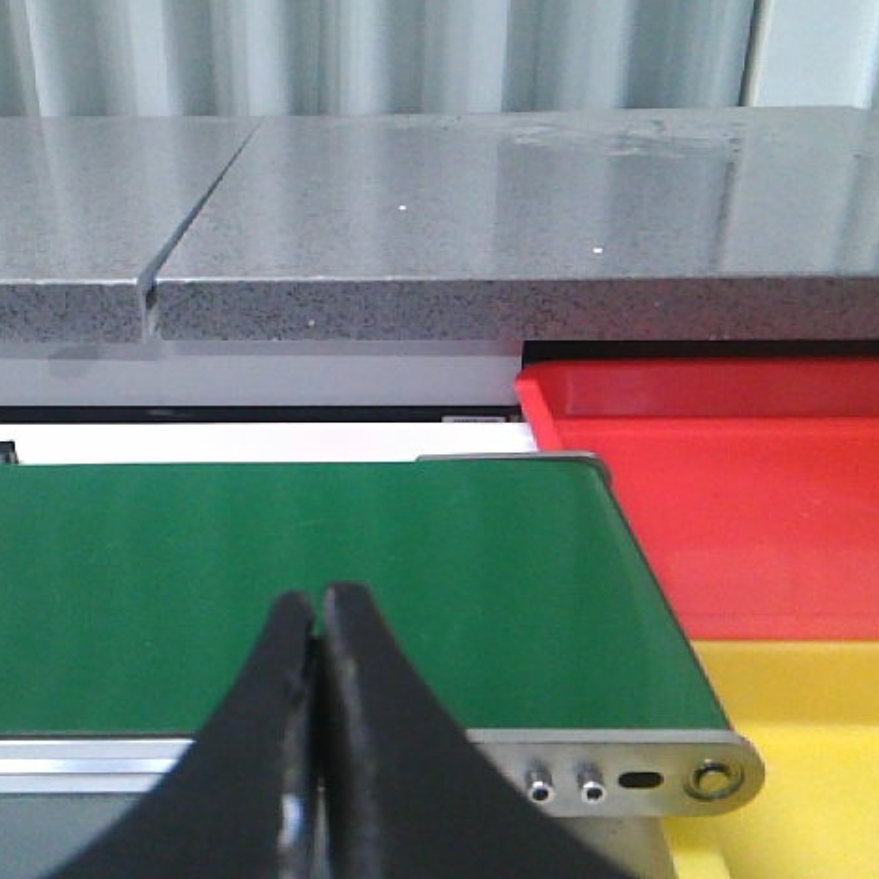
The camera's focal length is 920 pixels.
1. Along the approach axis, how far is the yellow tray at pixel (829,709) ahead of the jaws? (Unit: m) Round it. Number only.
0.18
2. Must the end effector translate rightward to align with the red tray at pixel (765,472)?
yes
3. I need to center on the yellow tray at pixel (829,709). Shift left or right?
right
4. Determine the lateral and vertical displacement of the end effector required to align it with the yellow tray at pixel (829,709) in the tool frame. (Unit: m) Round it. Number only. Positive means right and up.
[0.18, -0.15]
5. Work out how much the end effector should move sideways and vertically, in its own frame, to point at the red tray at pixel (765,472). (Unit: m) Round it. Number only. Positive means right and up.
[0.24, -0.14]
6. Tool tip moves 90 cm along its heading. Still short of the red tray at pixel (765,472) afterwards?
no
